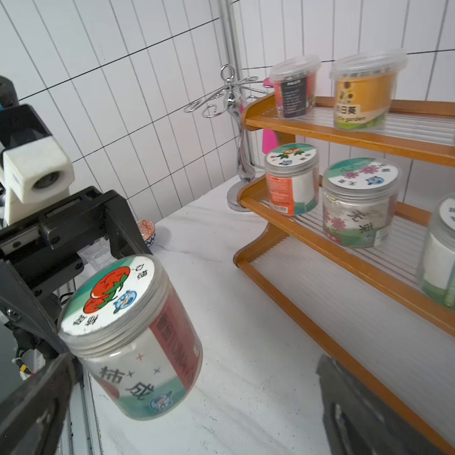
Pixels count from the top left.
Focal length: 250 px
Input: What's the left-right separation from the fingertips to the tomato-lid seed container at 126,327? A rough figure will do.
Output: Probably 4 centimeters left.
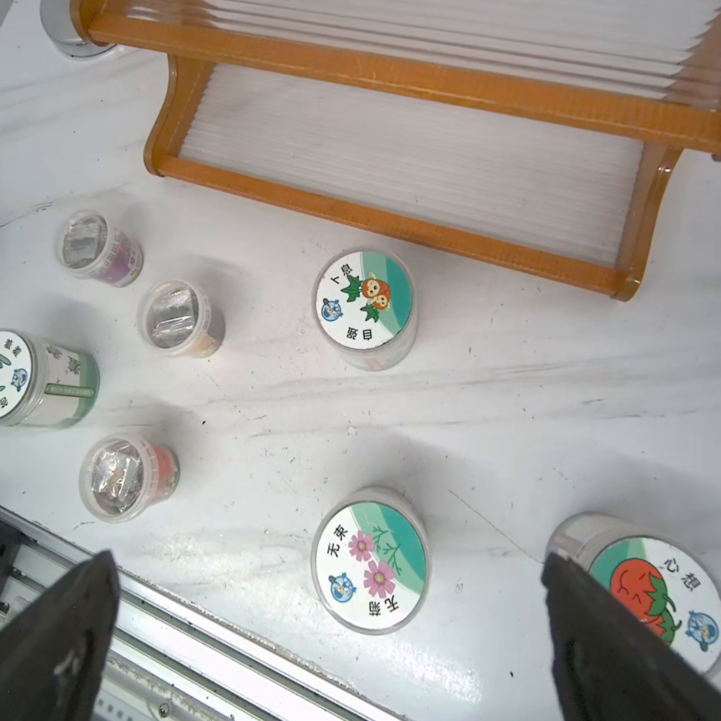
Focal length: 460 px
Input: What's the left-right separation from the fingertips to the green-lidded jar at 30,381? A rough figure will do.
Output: Probably 26 centimeters left.
